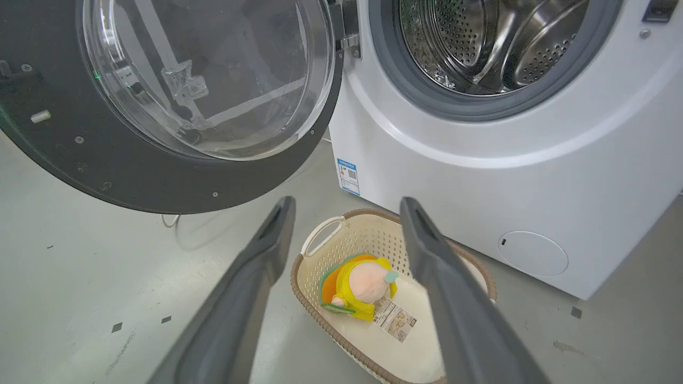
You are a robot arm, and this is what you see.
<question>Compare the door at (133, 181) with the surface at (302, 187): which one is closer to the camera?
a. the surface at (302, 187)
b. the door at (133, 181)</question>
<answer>b. the door at (133, 181)</answer>
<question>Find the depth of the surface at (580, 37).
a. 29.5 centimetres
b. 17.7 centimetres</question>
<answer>a. 29.5 centimetres</answer>
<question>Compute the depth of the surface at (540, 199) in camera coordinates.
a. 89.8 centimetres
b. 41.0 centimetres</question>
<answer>b. 41.0 centimetres</answer>
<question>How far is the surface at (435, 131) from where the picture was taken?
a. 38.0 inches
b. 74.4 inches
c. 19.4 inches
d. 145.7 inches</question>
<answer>c. 19.4 inches</answer>
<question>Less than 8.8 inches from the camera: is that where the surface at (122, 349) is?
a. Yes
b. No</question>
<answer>b. No</answer>
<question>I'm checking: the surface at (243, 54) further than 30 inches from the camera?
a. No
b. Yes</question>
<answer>a. No</answer>
